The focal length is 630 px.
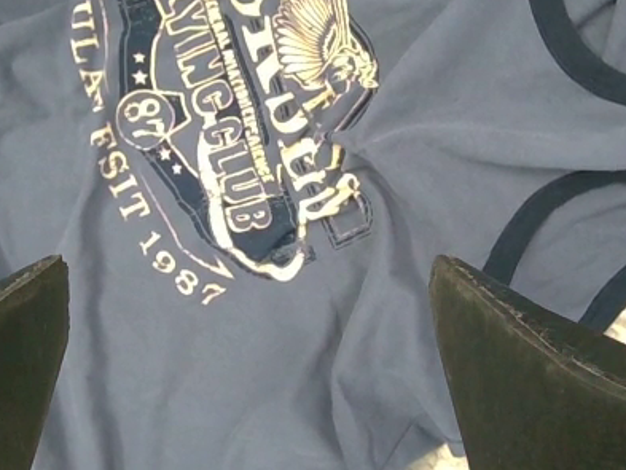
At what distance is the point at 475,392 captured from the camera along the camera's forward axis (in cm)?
12.2

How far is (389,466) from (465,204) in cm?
14.4

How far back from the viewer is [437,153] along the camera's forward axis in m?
0.307

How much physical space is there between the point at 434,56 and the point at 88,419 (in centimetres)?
29.3

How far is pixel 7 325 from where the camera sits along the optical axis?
0.112m

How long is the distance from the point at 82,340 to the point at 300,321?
0.453 ft

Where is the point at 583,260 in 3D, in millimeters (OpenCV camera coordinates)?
(140, 13, 335)

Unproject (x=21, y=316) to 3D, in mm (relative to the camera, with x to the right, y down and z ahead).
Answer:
(-57, 16, 119)

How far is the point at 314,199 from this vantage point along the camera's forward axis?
0.347 metres

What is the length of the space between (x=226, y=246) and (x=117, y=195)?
0.251ft

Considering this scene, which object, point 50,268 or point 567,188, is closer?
point 50,268

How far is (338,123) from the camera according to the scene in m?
0.330

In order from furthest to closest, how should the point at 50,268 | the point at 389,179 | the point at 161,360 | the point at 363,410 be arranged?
1. the point at 161,360
2. the point at 363,410
3. the point at 389,179
4. the point at 50,268

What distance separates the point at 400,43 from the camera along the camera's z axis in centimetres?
33.4

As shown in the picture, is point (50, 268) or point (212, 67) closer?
point (50, 268)

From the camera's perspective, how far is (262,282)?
1.173 feet

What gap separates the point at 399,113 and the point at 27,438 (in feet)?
0.760

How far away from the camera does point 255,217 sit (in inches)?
13.83

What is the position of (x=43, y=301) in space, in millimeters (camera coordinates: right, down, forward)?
(-57, 14, 130)

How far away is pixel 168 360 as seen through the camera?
0.377m

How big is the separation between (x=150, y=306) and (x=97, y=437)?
0.295 ft

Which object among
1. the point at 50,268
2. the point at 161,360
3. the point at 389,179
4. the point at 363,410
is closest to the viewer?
the point at 50,268

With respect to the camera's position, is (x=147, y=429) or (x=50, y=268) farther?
(x=147, y=429)
